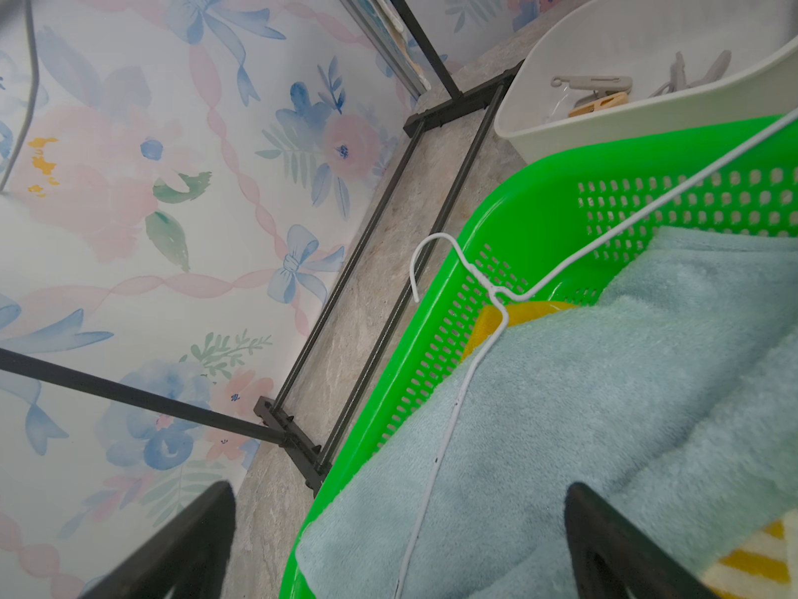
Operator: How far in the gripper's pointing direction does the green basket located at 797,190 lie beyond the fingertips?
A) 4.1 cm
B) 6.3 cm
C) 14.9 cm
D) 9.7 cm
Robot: D
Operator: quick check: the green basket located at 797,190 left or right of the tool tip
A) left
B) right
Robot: B
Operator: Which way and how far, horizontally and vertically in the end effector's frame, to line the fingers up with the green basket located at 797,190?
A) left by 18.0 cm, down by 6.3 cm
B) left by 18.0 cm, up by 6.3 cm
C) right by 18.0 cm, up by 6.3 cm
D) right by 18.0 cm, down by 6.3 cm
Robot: C
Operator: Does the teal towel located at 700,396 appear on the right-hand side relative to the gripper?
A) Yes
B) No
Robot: A
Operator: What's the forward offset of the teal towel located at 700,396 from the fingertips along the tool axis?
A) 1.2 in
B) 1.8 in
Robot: B
